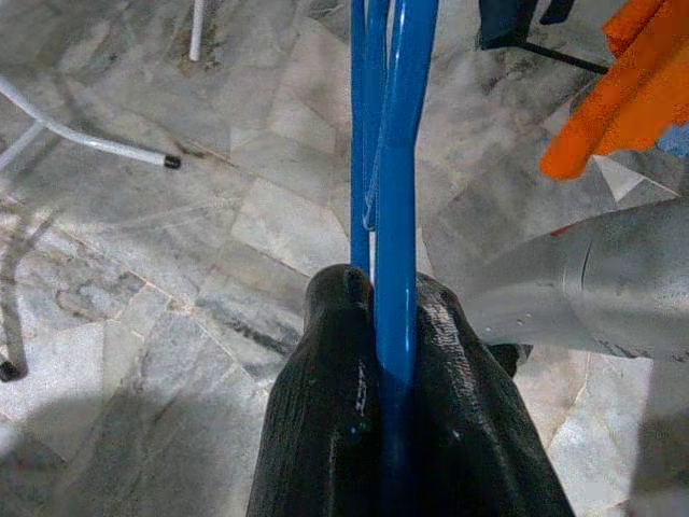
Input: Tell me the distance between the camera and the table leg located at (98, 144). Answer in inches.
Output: 34.2 inches
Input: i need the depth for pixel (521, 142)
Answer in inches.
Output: 40.9 inches
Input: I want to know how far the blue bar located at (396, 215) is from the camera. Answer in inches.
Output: 2.7 inches
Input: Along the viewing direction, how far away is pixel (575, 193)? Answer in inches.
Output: 38.6 inches
